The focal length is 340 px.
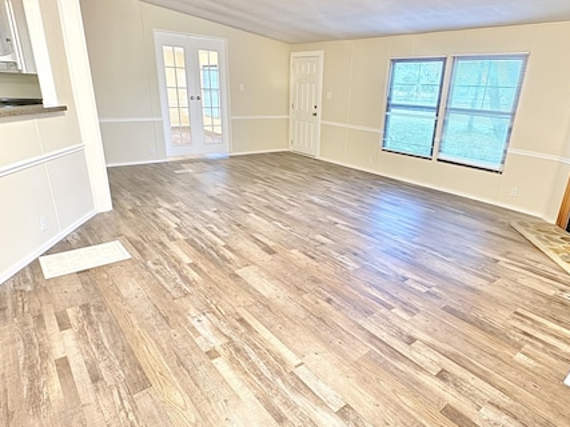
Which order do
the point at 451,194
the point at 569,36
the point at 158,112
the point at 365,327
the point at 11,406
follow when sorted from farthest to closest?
the point at 158,112 > the point at 451,194 > the point at 569,36 > the point at 365,327 > the point at 11,406

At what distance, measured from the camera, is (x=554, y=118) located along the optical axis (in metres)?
3.71

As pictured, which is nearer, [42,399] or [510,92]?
[42,399]

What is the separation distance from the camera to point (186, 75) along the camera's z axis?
6502mm

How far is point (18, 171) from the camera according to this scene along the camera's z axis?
110 inches

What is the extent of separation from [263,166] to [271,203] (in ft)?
7.34

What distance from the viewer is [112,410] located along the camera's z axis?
5.14 ft

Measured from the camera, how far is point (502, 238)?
334 cm

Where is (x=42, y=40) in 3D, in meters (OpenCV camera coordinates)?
(-2.03, -1.46, 3.16)

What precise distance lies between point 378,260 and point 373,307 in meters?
0.71

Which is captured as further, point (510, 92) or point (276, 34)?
point (276, 34)

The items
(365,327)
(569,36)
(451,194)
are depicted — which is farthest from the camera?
(451,194)

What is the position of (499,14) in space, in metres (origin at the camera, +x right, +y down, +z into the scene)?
(2.37, -2.20, 3.55)

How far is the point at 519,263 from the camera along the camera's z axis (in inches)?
111

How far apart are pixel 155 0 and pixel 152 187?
9.95 ft

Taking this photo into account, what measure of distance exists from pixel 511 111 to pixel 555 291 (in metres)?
2.70

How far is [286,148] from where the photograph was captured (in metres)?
8.15

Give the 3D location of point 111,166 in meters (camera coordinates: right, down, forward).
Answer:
(-2.90, -0.80, 6.18)

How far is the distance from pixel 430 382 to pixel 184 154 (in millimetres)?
6237

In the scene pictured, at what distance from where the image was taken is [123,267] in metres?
2.83

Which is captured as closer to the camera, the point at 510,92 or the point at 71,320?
the point at 71,320

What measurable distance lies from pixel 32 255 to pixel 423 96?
5.13 meters

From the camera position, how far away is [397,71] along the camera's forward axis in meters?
5.45
